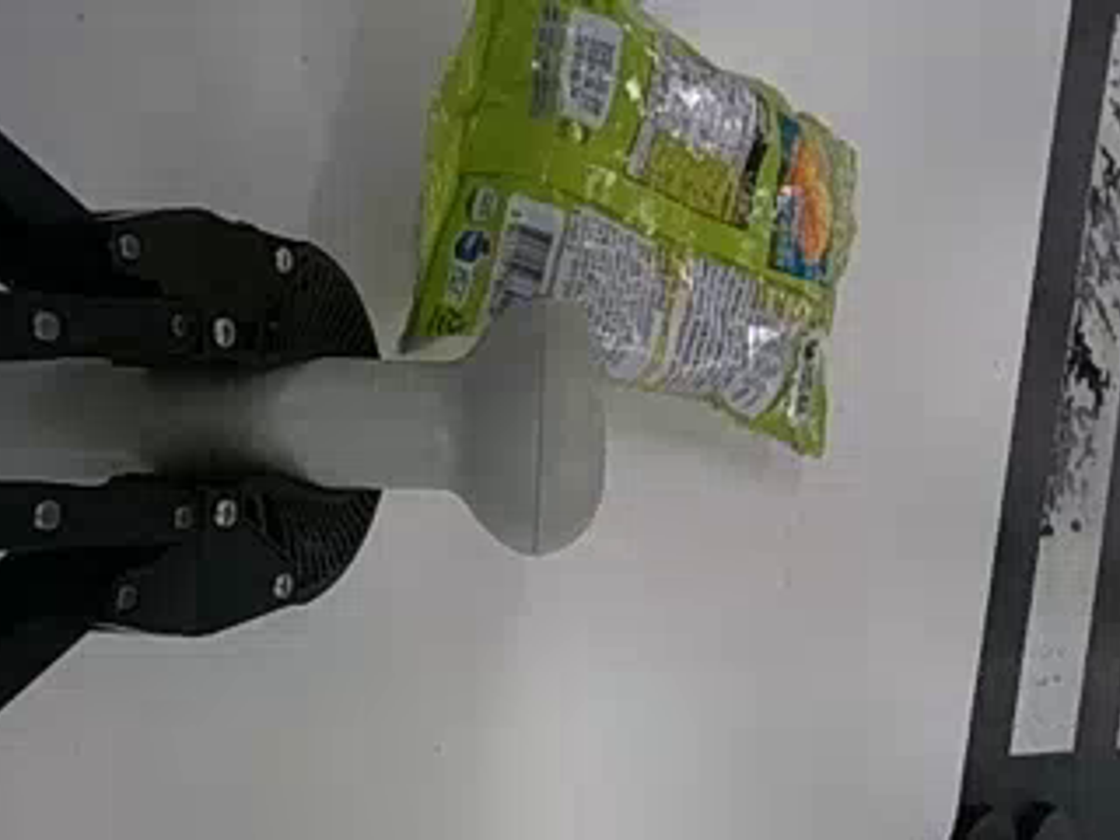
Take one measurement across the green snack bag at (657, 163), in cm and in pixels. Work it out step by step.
Physical size ≈ 12.9 cm
Endpoints: (605, 364), (689, 45)
Size in the image = √((689 - 605)² + (364 - 45)²) = 330 px
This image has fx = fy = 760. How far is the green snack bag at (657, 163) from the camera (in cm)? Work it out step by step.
Distance = focal length × physical size / size in the image = 760 × 12.9 / 330 = 29.7 cm
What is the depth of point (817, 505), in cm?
43.0
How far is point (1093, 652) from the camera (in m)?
2.382
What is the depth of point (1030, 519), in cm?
212.4
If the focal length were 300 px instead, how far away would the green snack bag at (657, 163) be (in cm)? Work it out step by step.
Distance = focal length × physical size / size in the image = 300 × 12.9 / 330 = 11.7 cm
